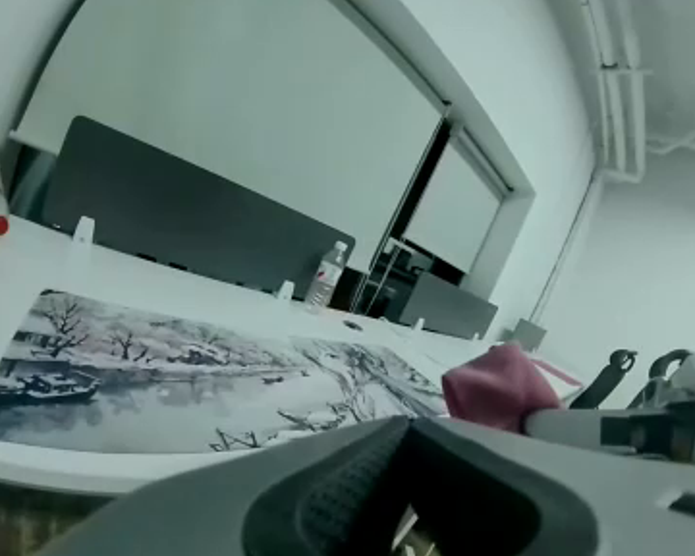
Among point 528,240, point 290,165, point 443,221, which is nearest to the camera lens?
point 290,165

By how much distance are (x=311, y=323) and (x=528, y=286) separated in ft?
6.38

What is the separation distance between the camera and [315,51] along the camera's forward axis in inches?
32.38

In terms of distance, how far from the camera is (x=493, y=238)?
1.75 metres

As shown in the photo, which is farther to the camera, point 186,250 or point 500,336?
point 500,336

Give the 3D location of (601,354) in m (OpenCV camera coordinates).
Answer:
(2.267, 0.716, 1.978)

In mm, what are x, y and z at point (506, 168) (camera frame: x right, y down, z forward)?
(928, -667, 1509)

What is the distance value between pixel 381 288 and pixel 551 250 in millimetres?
1696

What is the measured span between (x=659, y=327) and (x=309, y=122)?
306.2 cm

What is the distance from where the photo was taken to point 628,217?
2004 mm

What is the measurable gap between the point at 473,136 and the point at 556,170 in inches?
35.96

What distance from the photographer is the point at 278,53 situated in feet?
2.55

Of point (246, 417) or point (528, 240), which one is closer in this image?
point (246, 417)

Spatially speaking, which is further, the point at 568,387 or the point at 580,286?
the point at 580,286

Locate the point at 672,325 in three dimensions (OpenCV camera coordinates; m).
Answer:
(2.769, 0.426, 1.552)

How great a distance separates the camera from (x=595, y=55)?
1.20 m

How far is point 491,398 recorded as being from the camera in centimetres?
18.4

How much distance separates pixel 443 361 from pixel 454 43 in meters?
1.22

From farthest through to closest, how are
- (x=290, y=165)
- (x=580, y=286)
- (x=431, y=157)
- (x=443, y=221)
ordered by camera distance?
(x=580, y=286) → (x=443, y=221) → (x=431, y=157) → (x=290, y=165)

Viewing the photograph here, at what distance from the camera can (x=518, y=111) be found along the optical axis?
4.033 ft

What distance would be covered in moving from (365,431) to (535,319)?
286.1 centimetres

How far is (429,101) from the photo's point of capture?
1111mm

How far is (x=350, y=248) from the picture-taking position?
938mm
